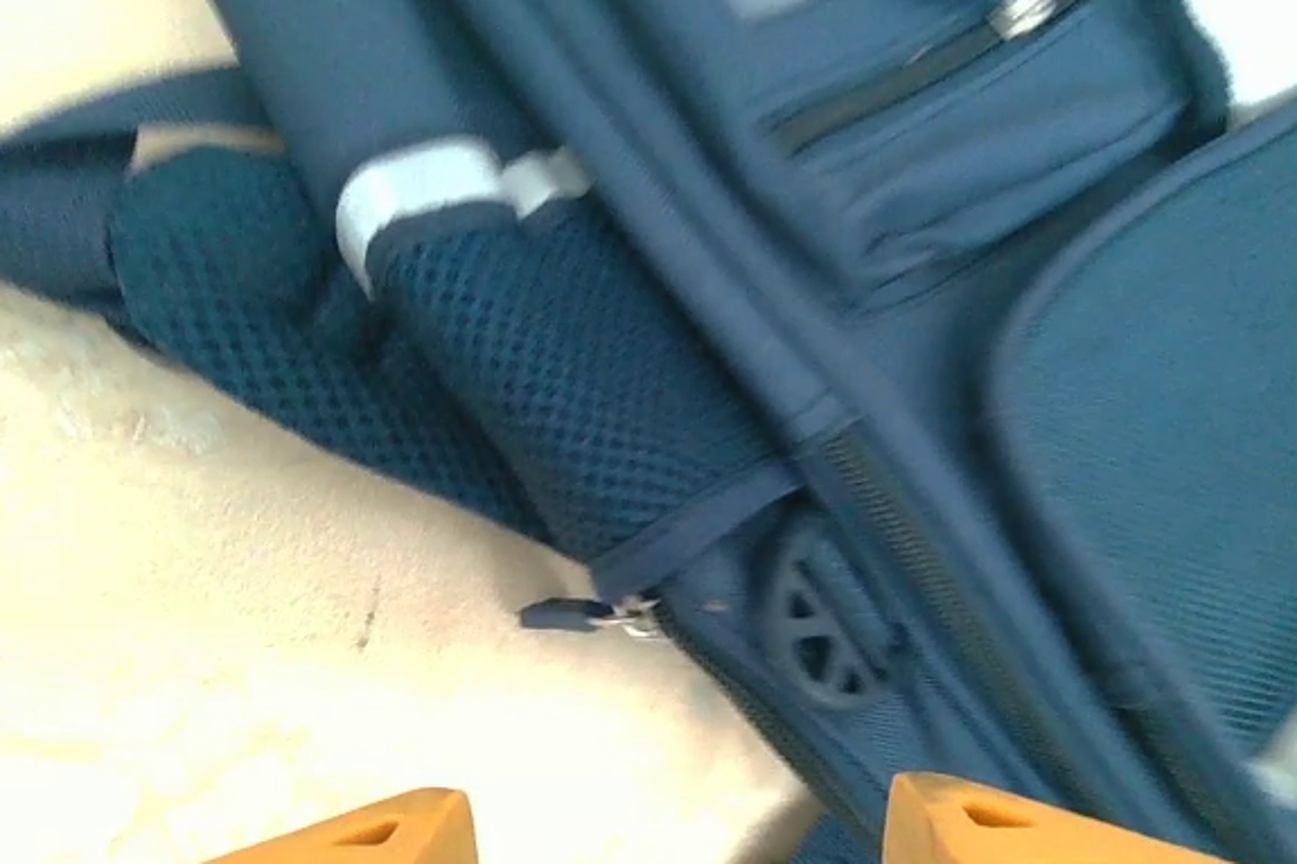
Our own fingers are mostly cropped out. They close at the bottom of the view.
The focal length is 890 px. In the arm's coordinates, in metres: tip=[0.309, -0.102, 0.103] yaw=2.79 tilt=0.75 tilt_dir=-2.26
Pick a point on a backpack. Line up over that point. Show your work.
Backpack: pixel (903, 312)
Spot straight below the gripper: (549, 776)
Offset right in the image ≈ 0.061 m
Offset up in the image ≈ 0.090 m
Image right, in the arm's axes = (cos(yaw), sin(yaw)) = (cos(2.79), sin(2.79)) = (-0.939, 0.344)
Image up, in the arm's axes = (-sin(yaw), cos(yaw)) = (-0.344, -0.939)
Move = offset right · image right + offset up · image up = 0.061 · (-0.939, 0.344) + 0.090 · (-0.344, -0.939) = (-0.088, -0.064) m
New position = tip + move = (0.309, -0.102) + (-0.088, -0.064) = (0.221, -0.166) m
Distance to move = √((-0.088)² + (-0.064)²) = 0.109 m
Already lined up (within 0.02 m)? 0.109 ≥ 0.02, so no
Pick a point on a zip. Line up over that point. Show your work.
Zip: pixel (887, 91)
Spot straight below the gripper: (549, 776)
Offset right in the image ≈ 0.055 m
Offset up in the image ≈ 0.133 m
Image right, in the arm's axes = (cos(yaw), sin(yaw)) = (cos(2.79), sin(2.79)) = (-0.939, 0.344)
Image up, in the arm's axes = (-sin(yaw), cos(yaw)) = (-0.344, -0.939)
Move = offset right · image right + offset up · image up = 0.055 · (-0.939, 0.344) + 0.133 · (-0.344, -0.939) = (-0.097, -0.106) m
New position = tip + move = (0.309, -0.102) + (-0.097, -0.106) = (0.212, -0.208) m
Distance to move = √((-0.097)² + (-0.106)²) = 0.144 m
Already lined up (within 0.02 m)? 0.144 ≥ 0.02, so no
